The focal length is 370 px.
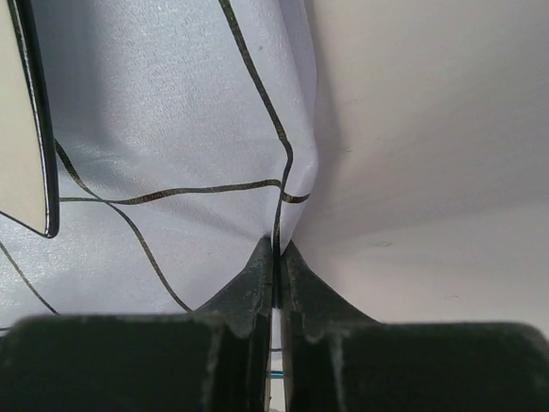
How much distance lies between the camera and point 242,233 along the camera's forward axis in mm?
152

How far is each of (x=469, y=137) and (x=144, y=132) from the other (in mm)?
99

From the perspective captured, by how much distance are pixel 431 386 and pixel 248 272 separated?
0.250ft

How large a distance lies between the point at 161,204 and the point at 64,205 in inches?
1.98

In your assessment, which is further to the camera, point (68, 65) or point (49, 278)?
point (49, 278)

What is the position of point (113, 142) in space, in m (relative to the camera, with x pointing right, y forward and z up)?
(-0.056, 0.129, 0.022)

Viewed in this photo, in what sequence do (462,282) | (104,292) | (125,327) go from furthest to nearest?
(104,292)
(462,282)
(125,327)

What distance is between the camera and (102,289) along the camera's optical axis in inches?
8.13

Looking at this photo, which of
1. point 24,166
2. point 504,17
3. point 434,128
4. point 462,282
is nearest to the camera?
point 504,17

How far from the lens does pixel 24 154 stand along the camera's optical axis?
0.120 m

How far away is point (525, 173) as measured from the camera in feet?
0.327

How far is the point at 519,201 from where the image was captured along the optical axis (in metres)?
0.108

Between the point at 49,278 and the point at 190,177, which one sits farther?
the point at 49,278

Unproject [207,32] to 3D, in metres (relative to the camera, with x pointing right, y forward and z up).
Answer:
(-0.018, 0.096, 0.045)

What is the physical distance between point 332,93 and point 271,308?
55 mm

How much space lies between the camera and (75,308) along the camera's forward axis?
0.727 ft

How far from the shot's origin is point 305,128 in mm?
105

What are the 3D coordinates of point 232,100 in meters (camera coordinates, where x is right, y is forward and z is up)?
(-0.012, 0.109, 0.031)

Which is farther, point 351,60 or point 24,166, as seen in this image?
point 24,166

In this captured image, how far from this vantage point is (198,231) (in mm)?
159

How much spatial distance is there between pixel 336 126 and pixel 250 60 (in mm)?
29

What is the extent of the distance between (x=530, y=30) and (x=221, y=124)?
0.081 metres

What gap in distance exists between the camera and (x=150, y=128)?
0.122m
